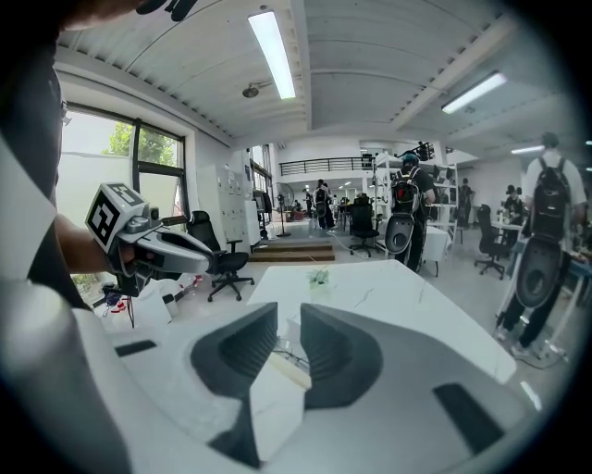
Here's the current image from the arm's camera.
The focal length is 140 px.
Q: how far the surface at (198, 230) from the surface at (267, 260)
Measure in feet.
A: ~4.9 feet
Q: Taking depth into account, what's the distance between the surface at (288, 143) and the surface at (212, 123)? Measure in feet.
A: ~8.8 feet
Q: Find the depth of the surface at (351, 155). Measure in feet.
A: ~12.9 feet
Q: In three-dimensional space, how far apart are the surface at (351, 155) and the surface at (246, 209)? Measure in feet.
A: ~12.3 feet
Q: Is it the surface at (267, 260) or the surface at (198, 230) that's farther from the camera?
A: the surface at (267, 260)
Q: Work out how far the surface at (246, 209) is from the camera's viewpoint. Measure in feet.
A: ~9.5 feet
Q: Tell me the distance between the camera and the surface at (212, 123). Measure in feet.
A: ~6.7 feet
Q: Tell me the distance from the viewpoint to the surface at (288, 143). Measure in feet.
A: ~13.6 feet
